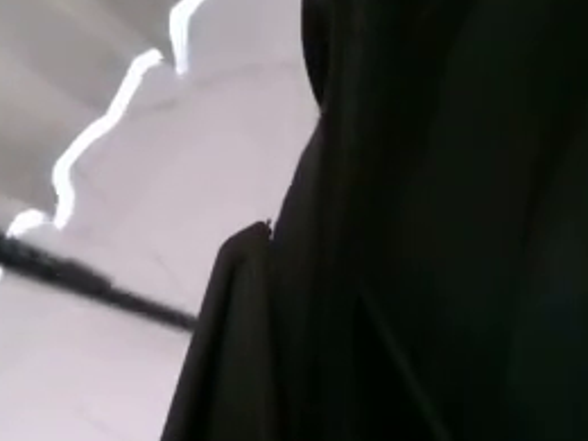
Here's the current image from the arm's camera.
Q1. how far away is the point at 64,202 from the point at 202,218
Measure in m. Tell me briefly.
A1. approx 0.36 metres

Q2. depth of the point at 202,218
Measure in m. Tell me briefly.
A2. Its depth is about 1.37 metres.

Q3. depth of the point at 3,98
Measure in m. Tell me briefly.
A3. Depth: 1.39 metres.

